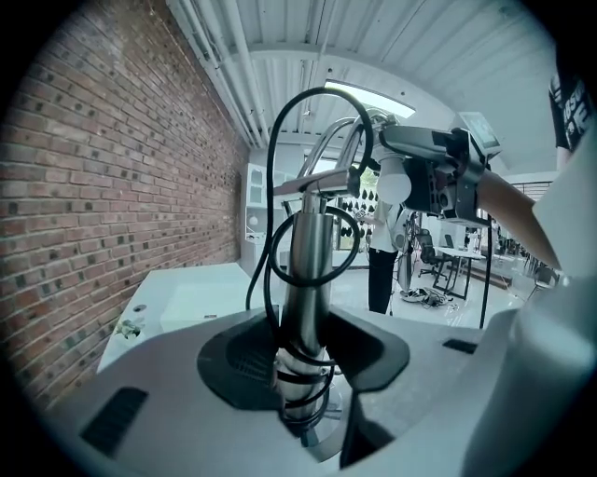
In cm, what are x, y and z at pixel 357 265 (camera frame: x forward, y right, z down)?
(323.4, 138.5, 70.3)

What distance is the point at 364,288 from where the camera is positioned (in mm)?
2247

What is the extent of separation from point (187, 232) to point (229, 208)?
1.037 m

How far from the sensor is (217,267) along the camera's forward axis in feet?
2.992

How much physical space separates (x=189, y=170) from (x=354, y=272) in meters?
3.266

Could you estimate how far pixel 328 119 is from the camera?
216.3 centimetres

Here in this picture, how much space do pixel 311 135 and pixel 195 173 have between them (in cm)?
257.1

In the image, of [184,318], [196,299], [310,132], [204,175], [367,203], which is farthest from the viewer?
[367,203]

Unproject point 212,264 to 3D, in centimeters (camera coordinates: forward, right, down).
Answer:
(155.9, -108.8, 33.6)

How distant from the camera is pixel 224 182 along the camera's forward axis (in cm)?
175.8

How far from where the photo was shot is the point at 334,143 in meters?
2.743

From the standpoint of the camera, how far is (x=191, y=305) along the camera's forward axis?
0.372 meters

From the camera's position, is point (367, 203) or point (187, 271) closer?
point (187, 271)

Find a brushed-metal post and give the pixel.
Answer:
(307, 271)

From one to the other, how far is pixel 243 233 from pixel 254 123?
1743 mm

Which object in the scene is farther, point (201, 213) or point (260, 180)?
point (260, 180)

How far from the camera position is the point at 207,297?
1.420 ft

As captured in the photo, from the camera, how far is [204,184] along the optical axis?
129.4 cm
